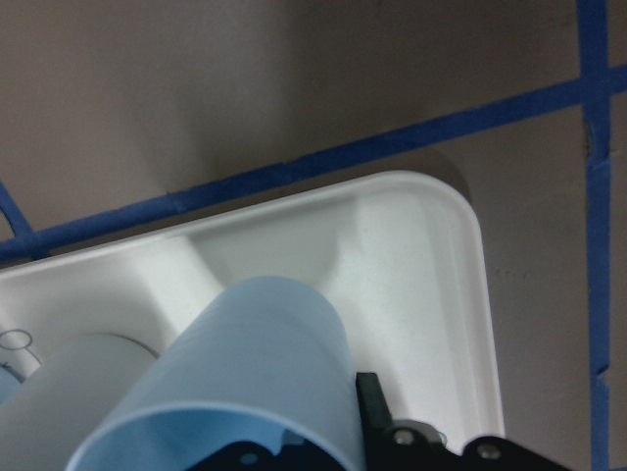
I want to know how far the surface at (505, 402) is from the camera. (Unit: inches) 9.8in
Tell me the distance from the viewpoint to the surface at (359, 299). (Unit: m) 0.215m
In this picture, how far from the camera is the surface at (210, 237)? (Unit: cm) 19.9cm
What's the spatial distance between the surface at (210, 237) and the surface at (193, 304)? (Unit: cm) 3.8cm
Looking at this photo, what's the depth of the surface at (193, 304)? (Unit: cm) 21.6cm
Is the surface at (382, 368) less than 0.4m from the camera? Yes
